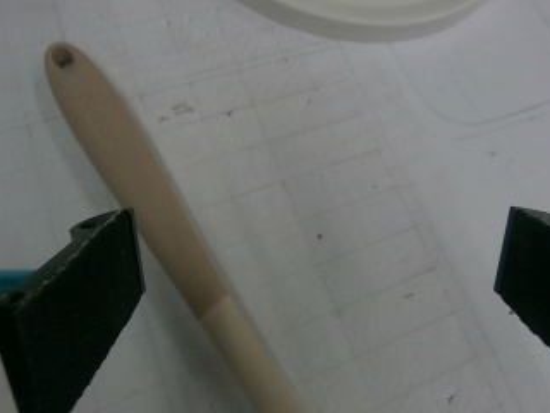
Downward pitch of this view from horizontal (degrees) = 72
